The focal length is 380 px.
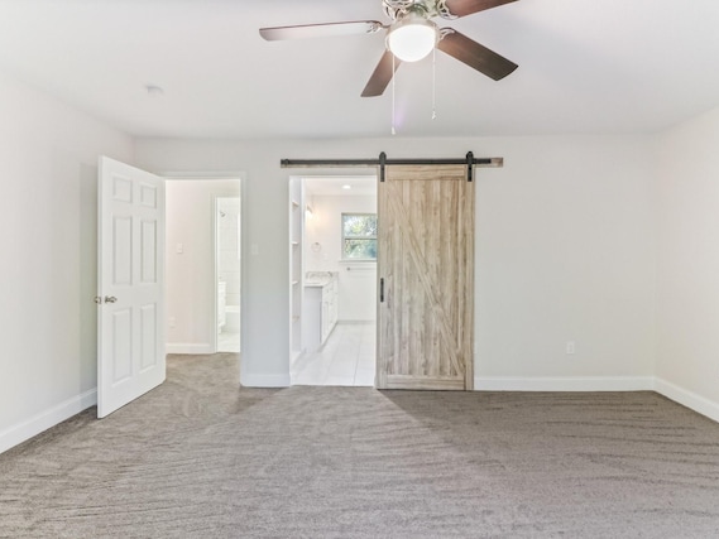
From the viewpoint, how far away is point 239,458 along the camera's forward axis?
2430mm

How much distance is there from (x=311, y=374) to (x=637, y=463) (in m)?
2.94

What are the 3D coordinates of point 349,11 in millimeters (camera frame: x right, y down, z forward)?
(-47, -1242, 1827)

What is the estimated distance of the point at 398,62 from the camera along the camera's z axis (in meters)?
2.20

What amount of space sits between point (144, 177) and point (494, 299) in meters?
3.51

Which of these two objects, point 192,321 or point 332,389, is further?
point 192,321

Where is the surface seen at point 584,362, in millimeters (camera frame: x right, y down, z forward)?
(2205, 915, 3648)

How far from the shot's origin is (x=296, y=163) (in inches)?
148

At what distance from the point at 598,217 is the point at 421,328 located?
2.02 m

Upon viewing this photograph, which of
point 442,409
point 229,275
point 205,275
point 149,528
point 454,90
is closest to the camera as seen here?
point 149,528

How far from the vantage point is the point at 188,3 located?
178 cm

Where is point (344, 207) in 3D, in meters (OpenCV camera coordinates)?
(-0.29, -1.20, 7.34)

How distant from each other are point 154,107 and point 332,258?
460 cm

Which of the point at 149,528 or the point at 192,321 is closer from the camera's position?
the point at 149,528

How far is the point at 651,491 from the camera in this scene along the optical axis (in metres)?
2.03

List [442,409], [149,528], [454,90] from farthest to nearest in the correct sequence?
[442,409], [454,90], [149,528]

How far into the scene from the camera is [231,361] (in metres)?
4.72

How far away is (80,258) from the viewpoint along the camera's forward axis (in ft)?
10.5

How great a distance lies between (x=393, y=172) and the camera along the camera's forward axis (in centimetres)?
370

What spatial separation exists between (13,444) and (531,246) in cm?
436

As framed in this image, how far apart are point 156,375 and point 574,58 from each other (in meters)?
4.30

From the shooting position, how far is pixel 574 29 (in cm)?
189

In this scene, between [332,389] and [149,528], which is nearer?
[149,528]
